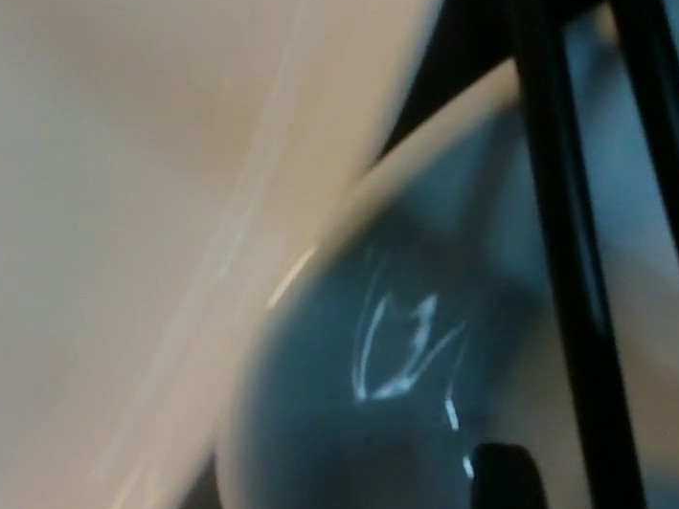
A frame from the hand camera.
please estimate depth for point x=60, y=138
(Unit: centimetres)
12.1
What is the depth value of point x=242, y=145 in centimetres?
11.6
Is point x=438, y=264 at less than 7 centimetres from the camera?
No.
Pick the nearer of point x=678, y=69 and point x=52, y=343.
point x=678, y=69
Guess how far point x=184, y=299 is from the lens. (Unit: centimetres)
12.4
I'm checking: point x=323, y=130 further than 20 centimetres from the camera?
No.
